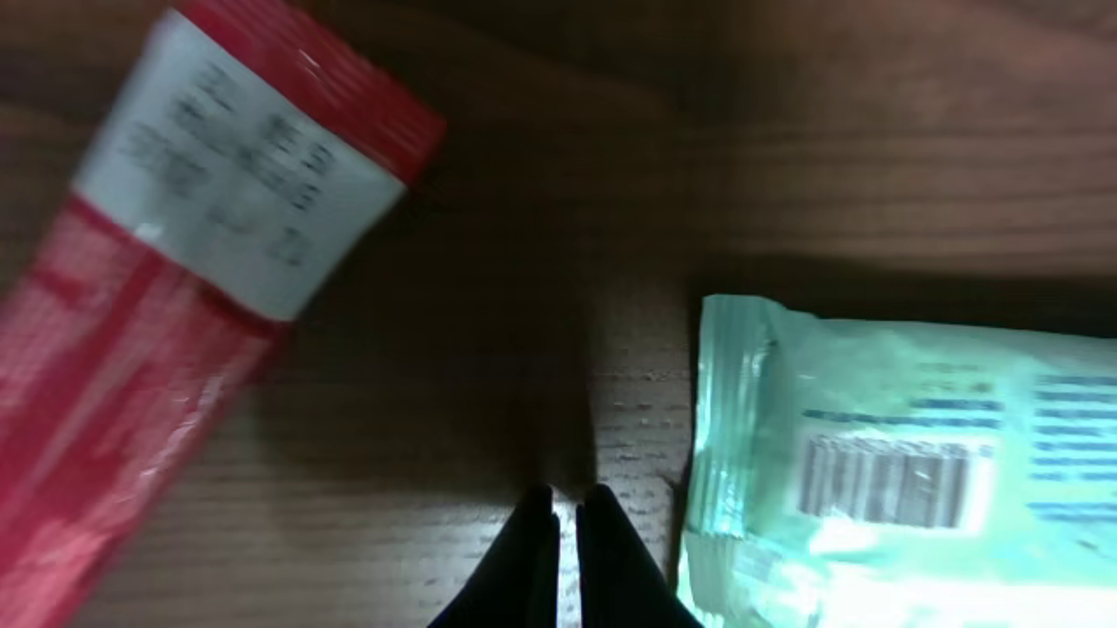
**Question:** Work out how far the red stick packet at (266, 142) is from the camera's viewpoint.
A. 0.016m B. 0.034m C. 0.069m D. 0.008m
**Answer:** C.

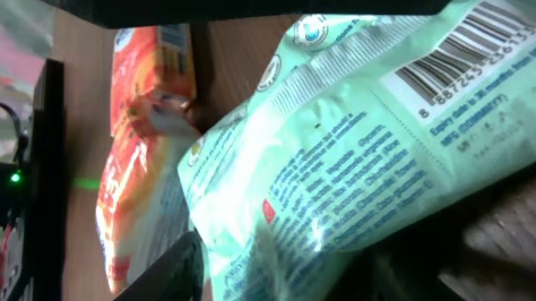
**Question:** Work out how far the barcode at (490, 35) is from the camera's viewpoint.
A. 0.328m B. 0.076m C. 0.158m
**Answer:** B.

